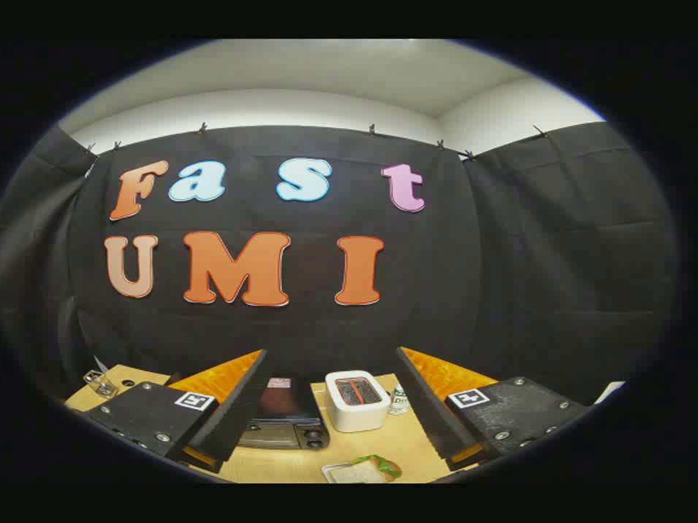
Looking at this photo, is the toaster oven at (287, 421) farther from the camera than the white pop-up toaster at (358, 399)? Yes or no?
No

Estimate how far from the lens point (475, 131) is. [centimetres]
I'd estimate 179.5 centimetres.

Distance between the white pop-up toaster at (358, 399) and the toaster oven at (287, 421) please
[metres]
~0.206 metres

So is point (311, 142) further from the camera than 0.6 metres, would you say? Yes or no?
Yes

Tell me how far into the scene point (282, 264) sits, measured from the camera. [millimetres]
The depth is 810 millimetres.

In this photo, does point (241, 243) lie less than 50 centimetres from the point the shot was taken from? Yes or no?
No

